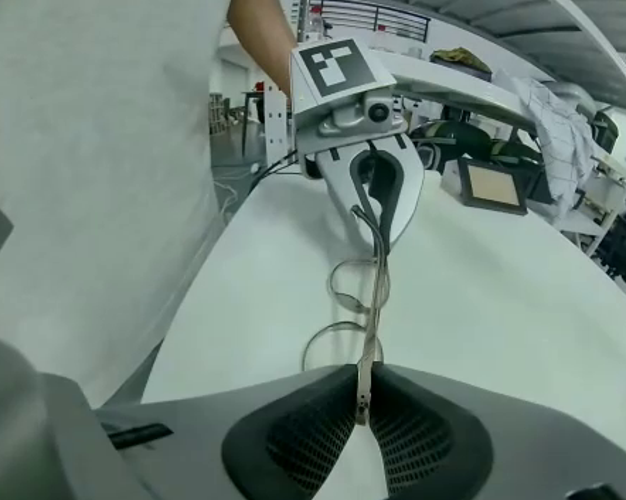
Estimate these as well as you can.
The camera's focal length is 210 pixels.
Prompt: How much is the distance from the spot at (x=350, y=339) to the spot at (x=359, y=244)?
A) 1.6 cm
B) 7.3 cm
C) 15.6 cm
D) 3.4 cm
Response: B)

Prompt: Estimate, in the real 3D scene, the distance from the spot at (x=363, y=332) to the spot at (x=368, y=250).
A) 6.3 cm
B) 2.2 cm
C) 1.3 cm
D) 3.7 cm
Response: A)

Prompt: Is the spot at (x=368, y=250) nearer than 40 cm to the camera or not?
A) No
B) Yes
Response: B)

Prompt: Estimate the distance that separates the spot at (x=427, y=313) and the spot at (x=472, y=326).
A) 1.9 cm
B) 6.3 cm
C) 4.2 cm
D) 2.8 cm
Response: C)

